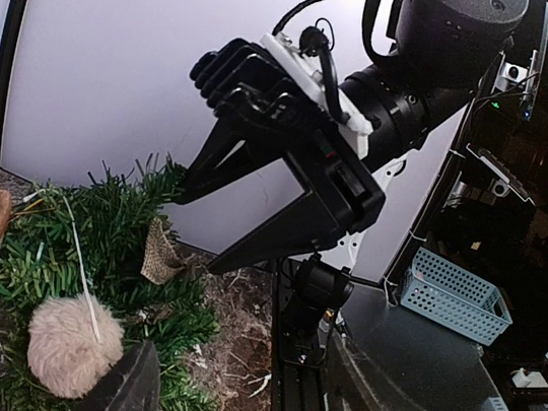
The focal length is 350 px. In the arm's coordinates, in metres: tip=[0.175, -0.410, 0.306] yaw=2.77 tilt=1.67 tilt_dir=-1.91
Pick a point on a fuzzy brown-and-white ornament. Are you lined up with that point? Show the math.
Fuzzy brown-and-white ornament: pixel (68, 361)
Spot straight below the gripper: below the picture
Gap right in the picture ≈ -0.063 m
Gap up in the picture ≈ 0.028 m
Picture right, in the arm's axes = (cos(yaw), sin(yaw)) = (cos(2.77), sin(2.77)) = (-0.932, 0.363)
Picture up, in the arm's axes = (-sin(yaw), cos(yaw)) = (-0.363, -0.932)
Move = gap right × picture right + gap up × picture up = -0.063 × (-0.932, 0.363) + 0.028 × (-0.363, -0.932) = (0.049, -0.049) m
New position = tip + move = (0.175, -0.410) + (0.049, -0.049) = (0.224, -0.459) m
Distance to move = √(0.049² + (-0.049)²) = 0.069 m
Lined up (within 0.02 m)? 0.069 ≥ 0.02, so no
